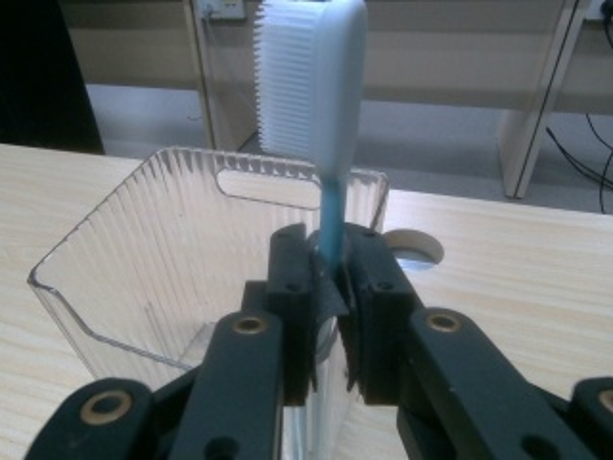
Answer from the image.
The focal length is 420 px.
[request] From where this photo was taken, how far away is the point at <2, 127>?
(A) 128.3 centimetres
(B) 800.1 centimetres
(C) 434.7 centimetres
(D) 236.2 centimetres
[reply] A
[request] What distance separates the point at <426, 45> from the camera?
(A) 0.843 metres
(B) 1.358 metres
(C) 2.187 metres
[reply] B
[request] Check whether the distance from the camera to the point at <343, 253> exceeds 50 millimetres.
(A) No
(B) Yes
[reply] B
